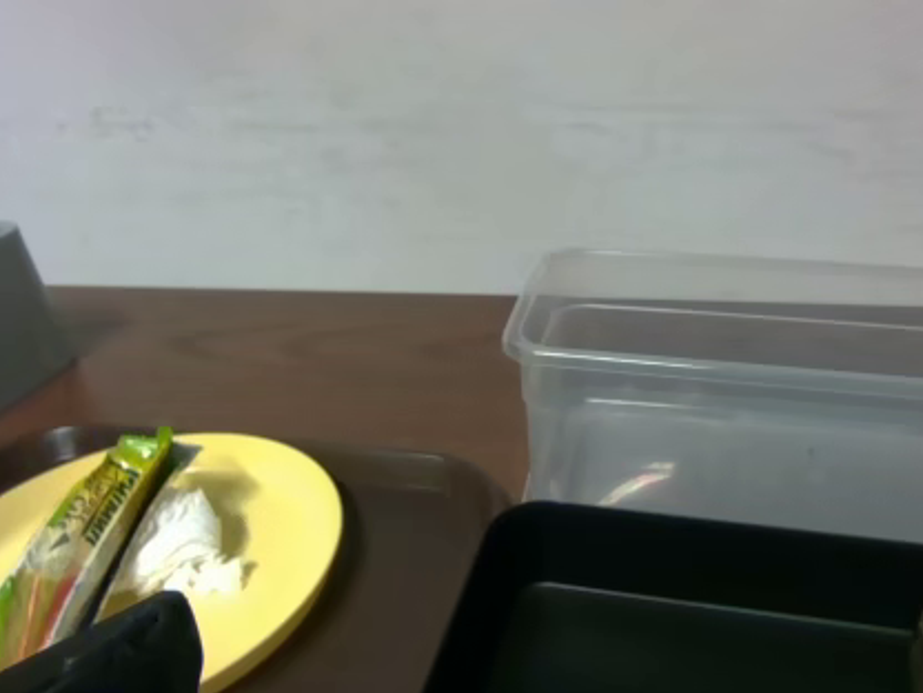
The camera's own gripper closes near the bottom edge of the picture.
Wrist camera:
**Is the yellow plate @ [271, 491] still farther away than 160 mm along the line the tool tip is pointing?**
Yep.

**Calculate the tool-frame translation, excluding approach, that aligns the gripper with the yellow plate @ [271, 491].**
Left 142 mm; down 128 mm.

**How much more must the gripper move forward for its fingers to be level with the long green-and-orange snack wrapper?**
149 mm.

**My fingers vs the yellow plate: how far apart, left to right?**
Left 142 mm.

